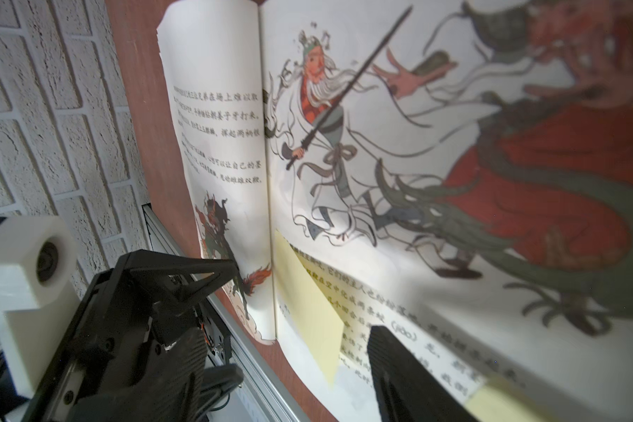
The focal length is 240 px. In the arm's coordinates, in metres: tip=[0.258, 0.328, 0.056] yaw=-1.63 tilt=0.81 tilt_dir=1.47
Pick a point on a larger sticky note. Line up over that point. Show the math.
Larger sticky note: pixel (308, 320)
Going straight down, the gripper lands at: (354, 286)
Gap right in the image ≈ -0.028 m
Gap up in the image ≈ -0.046 m
Image right, in the arm's axes = (cos(yaw), sin(yaw)) = (cos(-1.63), sin(-1.63)) = (-0.059, -0.998)
Image up, in the arm's axes = (-sin(yaw), cos(yaw)) = (0.998, -0.059)
Move = gap right × image right + gap up × image up = -0.028 × (-0.059, -0.998) + (-0.046) × (0.998, -0.059) = (-0.044, 0.031) m
New position = tip + move = (0.258, 0.328) + (-0.044, 0.031) = (0.214, 0.359) m
Length of the move = √((-0.044)² + 0.031²) = 0.054 m
Lined up before moving (within 0.02 m)? 0.054 ≥ 0.02, so no
